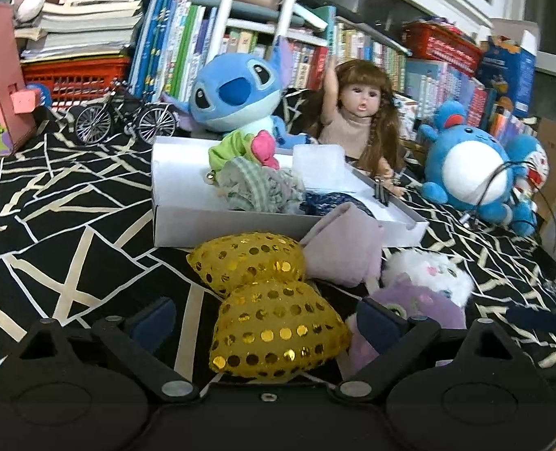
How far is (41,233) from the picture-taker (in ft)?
0.640

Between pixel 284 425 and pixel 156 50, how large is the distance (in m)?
0.558

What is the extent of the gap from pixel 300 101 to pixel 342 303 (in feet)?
1.442

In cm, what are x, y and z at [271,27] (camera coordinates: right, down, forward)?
(-1.0, -36.9, 48.2)

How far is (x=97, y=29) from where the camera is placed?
0.358 meters

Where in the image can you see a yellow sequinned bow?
(265, 296)

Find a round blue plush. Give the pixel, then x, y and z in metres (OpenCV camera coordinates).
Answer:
[469,165], at (0.378, -0.117, 0.505)

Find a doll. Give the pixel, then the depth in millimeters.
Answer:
(356,121), 504 millimeters

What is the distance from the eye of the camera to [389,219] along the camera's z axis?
1.254 feet

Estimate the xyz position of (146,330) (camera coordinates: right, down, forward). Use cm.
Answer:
(-4.7, 3.8, 9.7)

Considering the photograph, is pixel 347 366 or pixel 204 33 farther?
pixel 204 33

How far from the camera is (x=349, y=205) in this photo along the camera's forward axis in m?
0.225

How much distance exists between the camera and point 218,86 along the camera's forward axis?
1.316 feet

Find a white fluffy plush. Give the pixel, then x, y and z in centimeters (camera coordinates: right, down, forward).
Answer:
(429, 272), at (12.3, 3.7, 22.2)

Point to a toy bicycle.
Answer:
[123, 112]

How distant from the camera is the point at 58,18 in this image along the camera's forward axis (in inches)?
12.59

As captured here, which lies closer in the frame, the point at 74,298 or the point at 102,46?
the point at 74,298

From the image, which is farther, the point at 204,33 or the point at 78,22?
the point at 204,33

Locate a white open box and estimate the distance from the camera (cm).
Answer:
(205, 215), 23.5 cm

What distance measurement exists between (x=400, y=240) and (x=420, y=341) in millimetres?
267

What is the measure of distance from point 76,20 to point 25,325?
49.5 cm

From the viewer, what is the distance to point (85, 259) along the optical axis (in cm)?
19.0

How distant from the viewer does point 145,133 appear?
1.508 ft
